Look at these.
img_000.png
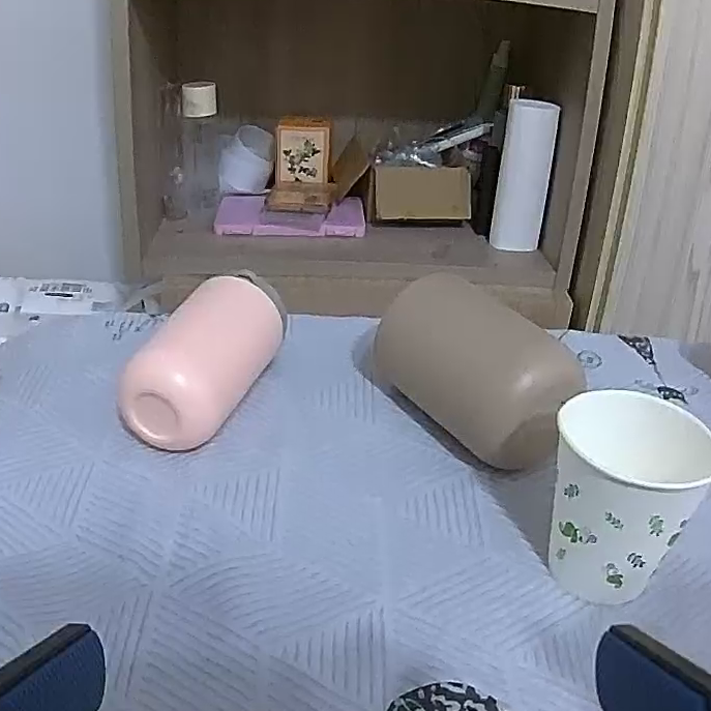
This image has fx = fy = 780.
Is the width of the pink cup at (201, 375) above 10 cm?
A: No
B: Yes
A
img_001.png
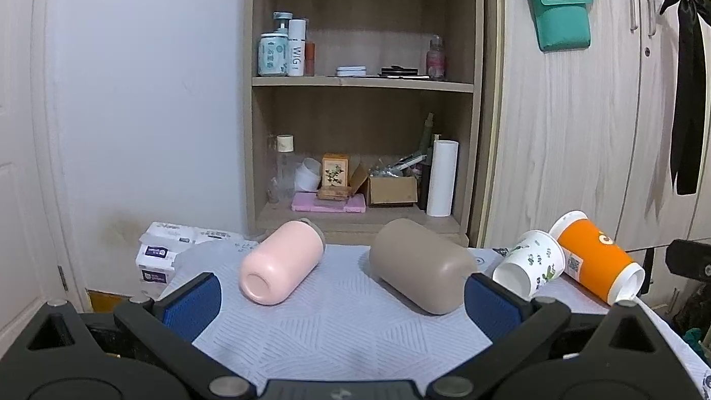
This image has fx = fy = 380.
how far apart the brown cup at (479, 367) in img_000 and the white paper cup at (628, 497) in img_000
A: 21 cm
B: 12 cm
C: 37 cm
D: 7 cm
B
